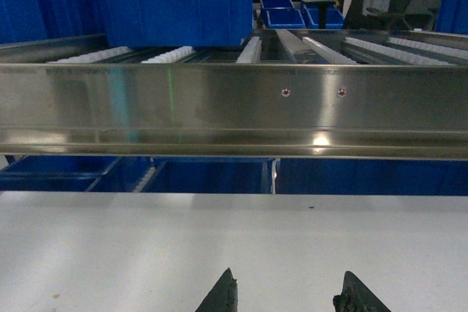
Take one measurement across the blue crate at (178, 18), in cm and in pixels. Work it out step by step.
Real size ≈ 33.3 cm
Endpoints: (104, 18), (251, 18)
Size in the image = 251 - 104 = 147 px
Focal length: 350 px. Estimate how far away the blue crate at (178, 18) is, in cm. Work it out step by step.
Depth = focal length * real size / size in the image = 350 * 33.3 / 147 = 79.3 cm
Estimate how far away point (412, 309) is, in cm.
33.6
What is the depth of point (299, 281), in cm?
36.2
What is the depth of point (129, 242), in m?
0.408
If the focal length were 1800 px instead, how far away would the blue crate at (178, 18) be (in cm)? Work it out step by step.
Depth = focal length * real size / size in the image = 1800 * 33.3 / 147 = 407.8 cm
